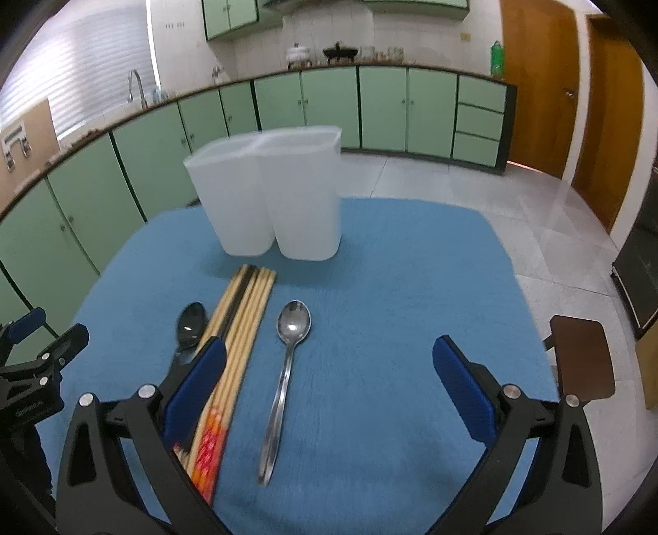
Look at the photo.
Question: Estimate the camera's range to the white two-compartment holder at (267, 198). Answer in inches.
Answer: 8.6 in.

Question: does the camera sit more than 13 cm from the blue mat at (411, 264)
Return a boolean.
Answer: True

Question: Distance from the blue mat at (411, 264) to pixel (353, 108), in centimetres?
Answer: 184.8 cm.

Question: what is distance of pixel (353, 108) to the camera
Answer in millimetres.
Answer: 1640 mm.

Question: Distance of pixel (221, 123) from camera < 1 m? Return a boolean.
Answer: False

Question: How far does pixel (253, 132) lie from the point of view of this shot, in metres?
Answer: 1.927 m.

